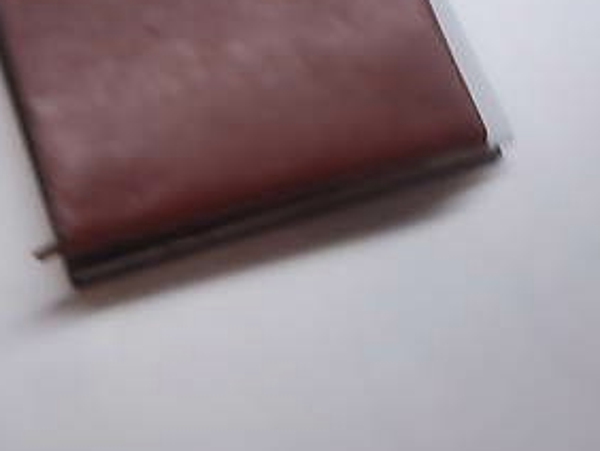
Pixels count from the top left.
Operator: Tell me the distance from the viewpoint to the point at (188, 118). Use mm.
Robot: 457 mm
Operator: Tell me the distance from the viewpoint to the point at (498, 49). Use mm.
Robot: 559 mm
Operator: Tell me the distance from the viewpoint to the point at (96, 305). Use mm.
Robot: 465 mm
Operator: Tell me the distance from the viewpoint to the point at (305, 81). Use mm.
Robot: 476 mm
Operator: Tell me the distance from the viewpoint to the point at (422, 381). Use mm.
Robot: 486 mm
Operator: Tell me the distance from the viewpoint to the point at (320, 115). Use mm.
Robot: 472 mm
